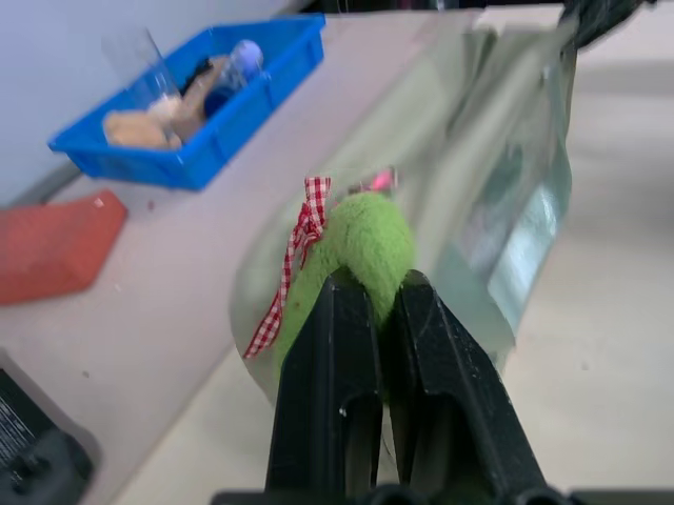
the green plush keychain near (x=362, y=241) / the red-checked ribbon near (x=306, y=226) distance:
3.0 centimetres
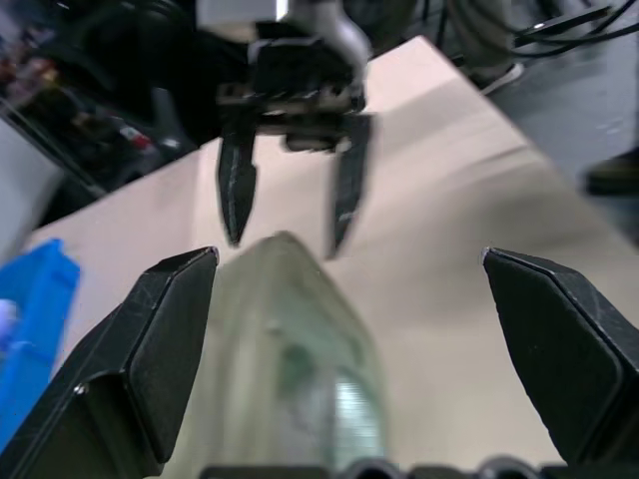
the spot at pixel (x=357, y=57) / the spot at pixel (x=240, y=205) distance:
9.9 centimetres
